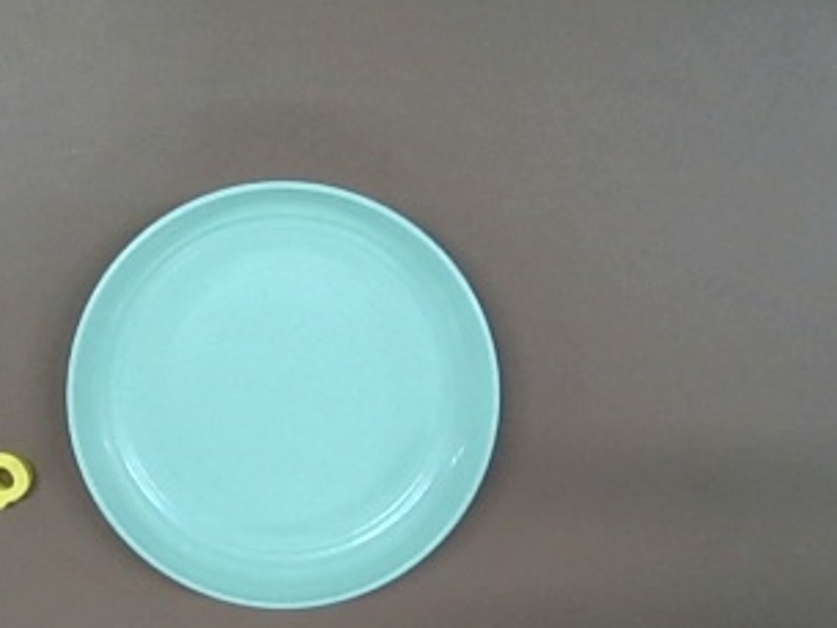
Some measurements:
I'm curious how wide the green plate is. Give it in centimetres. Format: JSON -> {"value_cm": 19.9}
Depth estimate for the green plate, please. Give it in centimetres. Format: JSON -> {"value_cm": 50.8}
